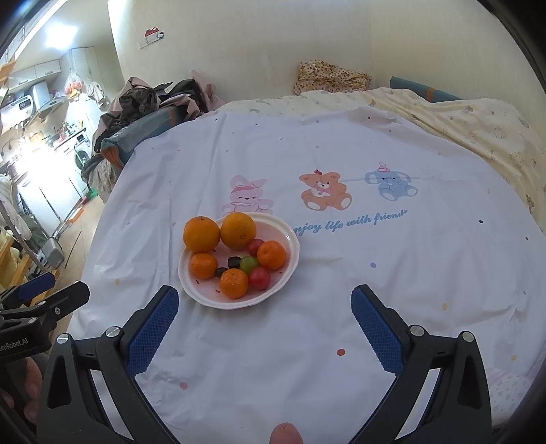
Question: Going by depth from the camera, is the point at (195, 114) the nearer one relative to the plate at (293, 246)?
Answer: no

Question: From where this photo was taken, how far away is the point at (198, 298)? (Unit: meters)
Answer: 0.273 m

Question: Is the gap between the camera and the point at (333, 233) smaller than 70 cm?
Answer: yes

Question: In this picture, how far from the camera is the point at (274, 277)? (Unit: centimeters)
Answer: 30.4 cm

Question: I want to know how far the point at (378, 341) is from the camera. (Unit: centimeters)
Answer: 7.3 cm

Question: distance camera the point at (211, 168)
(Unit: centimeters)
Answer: 54.5 cm

